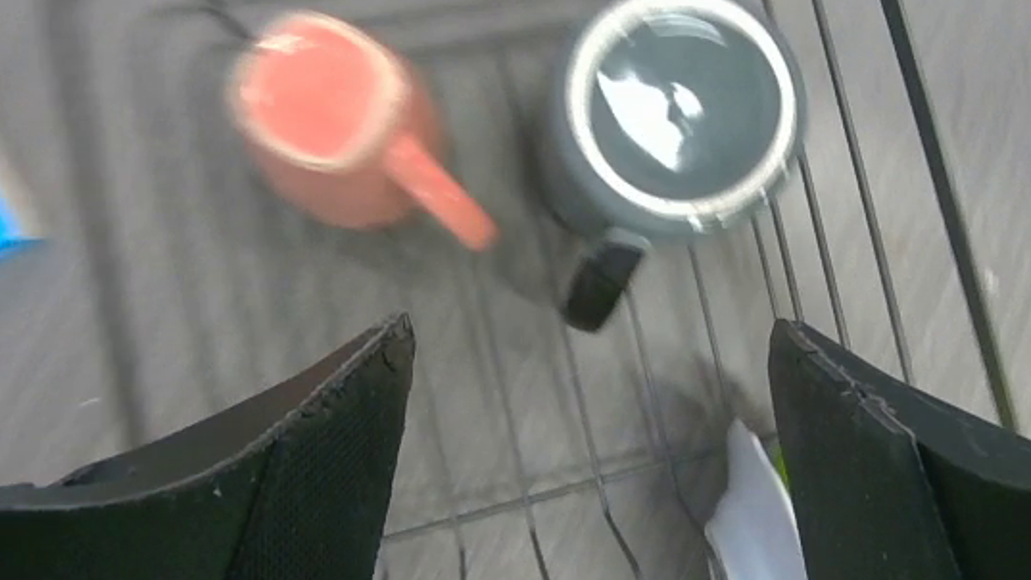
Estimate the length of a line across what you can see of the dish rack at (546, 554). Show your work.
Actual span ≈ 39.2 cm
Edges: (106, 352), (965, 233)
Span in pixels = √((965 − 106)² + (352 − 233)²) = 867 px
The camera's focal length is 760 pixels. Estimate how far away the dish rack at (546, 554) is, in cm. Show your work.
Depth = focal length × actual span ÷ span in pixels = 760 × 39.2 ÷ 867 = 34.4 cm
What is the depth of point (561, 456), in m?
0.334
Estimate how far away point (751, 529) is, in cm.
24.4
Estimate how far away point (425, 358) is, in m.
0.328
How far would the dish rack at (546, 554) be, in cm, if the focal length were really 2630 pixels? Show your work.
Depth = focal length × actual span ÷ span in pixels = 2630 × 39.2 ÷ 867 = 118.9 cm
